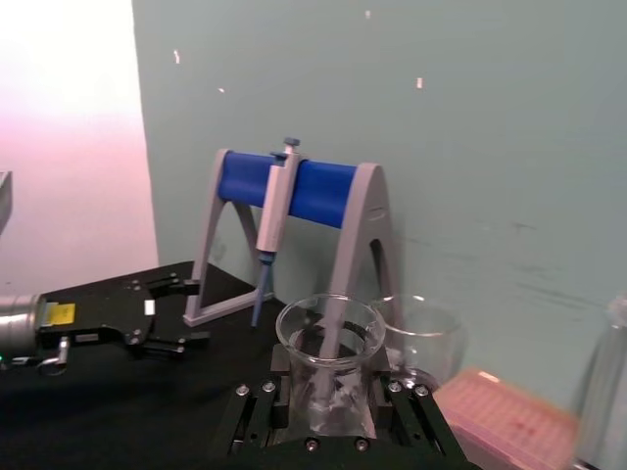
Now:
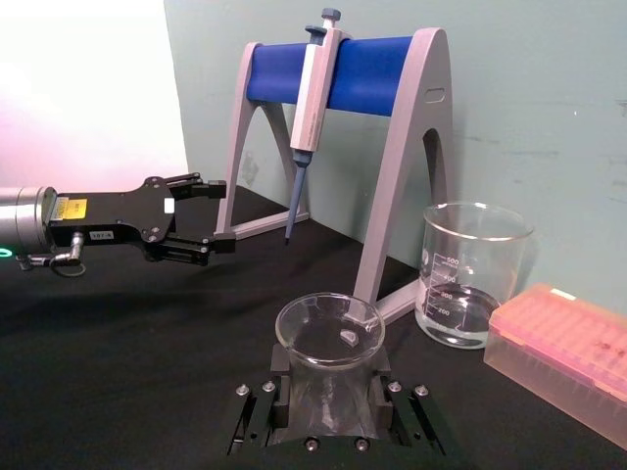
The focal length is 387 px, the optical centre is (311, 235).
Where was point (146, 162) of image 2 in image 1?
[116, 238]
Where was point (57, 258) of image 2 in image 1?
[45, 362]
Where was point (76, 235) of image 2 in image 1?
[64, 339]
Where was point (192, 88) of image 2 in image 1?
[164, 170]
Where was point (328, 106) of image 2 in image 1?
[289, 213]
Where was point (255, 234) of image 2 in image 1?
[223, 315]
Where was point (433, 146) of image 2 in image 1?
[378, 249]
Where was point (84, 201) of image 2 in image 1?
[72, 305]
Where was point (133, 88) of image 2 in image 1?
[107, 169]
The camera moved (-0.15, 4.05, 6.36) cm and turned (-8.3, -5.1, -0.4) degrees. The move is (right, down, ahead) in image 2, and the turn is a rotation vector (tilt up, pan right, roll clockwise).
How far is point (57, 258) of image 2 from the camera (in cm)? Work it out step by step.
Same point in image 1: (45, 362)
Lens distortion: small
With the camera's turn undone = (45, 362) rotated by (8.3, 5.1, 0.4) degrees = (100, 296)
Parallax in x = 100 - 57 = 43 px
Pixels from centre = 100 - 311 = -211 px
Depth = (focal length · move right - pixels from centre · move ahead) / parallax = (387 · (-0.15) - (-211) · 6.36) / 43 = (-58.05 - (-1341.96)) / 43 = 1283.91 / 43 = 29.9 cm
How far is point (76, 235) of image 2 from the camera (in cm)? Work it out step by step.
Same point in image 1: (64, 339)
Lens distortion: small
With the camera's turn undone = (64, 339) rotated by (8.3, 5.1, 0.4) degrees = (115, 276)
Parallax in y = 276 - 235 = 41 px
Pixels from centre = 276 - 235 = 41 px
Depth = (focal length · move down - pixels from centre · move ahead) / parallax = (387 · 4.05 - 41 · 6.36) / 41 = (1567.35 - 260.76) / 41 = 1306.59 / 41 = 31.9 cm
